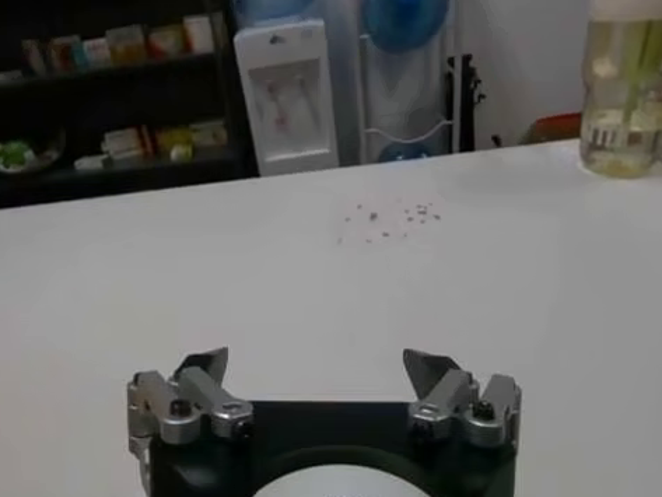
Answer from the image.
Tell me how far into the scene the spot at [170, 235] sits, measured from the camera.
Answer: approximately 0.55m
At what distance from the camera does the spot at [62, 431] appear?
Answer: approximately 0.32m
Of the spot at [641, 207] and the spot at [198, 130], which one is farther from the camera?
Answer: the spot at [198, 130]
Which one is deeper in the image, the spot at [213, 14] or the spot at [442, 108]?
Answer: the spot at [442, 108]
